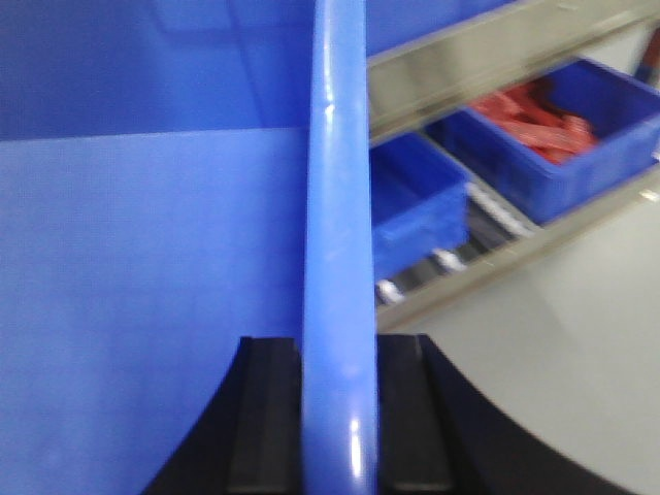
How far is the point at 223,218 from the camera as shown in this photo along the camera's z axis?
0.305 metres

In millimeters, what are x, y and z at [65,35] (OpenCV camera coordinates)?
(-152, -114, 295)

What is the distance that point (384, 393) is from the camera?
3.73 inches

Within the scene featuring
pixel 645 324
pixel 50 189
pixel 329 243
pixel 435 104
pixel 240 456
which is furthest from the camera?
pixel 645 324

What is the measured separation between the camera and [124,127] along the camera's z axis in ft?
1.026

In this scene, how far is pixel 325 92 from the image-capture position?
0.117m

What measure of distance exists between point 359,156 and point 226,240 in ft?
0.674

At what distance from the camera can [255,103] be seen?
1.007 ft

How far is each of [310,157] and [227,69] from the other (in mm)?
200

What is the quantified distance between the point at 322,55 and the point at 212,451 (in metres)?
0.098

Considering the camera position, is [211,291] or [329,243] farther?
[211,291]

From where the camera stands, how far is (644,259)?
141.3 cm

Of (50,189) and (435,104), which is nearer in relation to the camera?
(50,189)

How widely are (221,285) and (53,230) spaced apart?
0.112 metres

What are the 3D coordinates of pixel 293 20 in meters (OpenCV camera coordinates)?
(-0.020, -0.120, 0.289)

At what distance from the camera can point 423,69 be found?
55.5cm

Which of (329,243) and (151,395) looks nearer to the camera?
(329,243)

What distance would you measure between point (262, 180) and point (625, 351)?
1.053 m

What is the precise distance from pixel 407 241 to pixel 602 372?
50.2 cm

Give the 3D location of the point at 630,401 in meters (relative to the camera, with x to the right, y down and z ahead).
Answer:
(0.653, 0.366, 1.104)

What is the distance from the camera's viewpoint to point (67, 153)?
0.321 meters

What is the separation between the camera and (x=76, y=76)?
12.07 inches

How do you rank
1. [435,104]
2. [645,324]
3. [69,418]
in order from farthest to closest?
[645,324] > [435,104] > [69,418]
